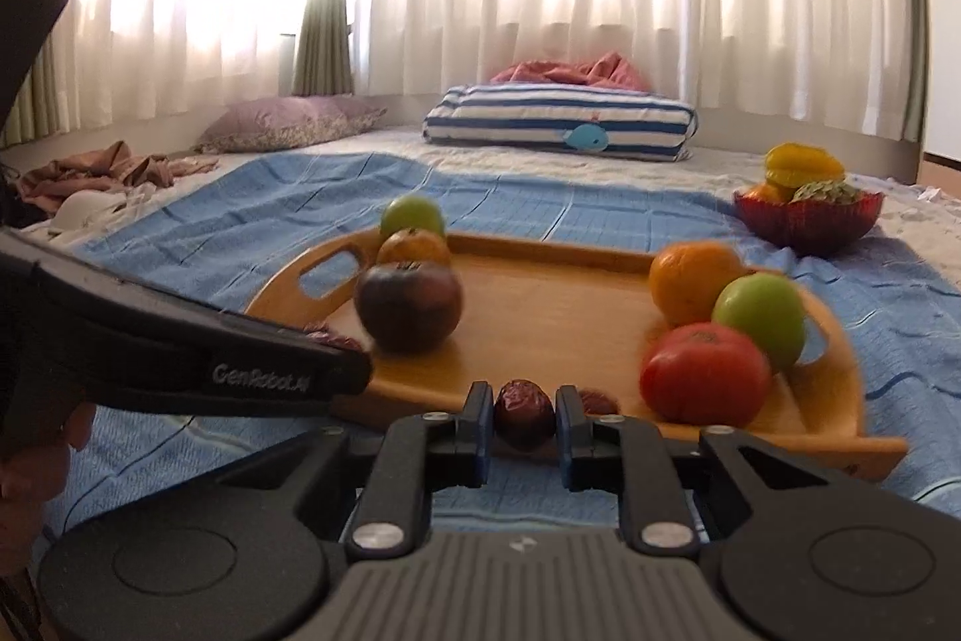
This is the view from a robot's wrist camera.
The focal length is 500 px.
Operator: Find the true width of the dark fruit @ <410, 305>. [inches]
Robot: I'd say 2.4 inches.
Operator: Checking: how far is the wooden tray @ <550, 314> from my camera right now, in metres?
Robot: Roughly 0.336 metres.
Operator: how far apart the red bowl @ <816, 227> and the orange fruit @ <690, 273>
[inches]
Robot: About 13.2 inches apart.
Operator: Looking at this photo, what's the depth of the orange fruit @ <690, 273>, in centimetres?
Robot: 29.7 centimetres, roughly.
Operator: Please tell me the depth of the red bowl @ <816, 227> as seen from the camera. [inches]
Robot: Approximately 20.4 inches.
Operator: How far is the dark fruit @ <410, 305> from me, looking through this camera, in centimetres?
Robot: That's 25.7 centimetres.
